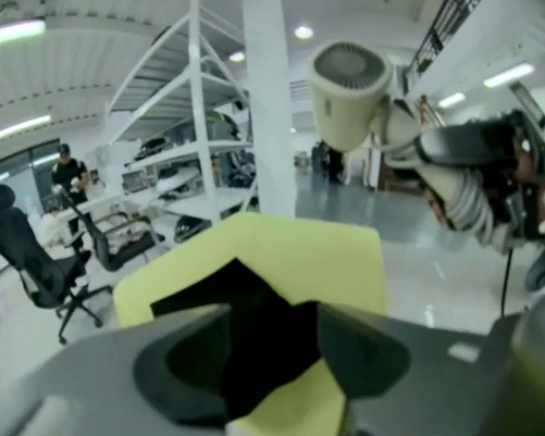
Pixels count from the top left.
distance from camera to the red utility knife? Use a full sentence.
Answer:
I can't find the red utility knife in this picture.
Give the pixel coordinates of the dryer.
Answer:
<352, 94>
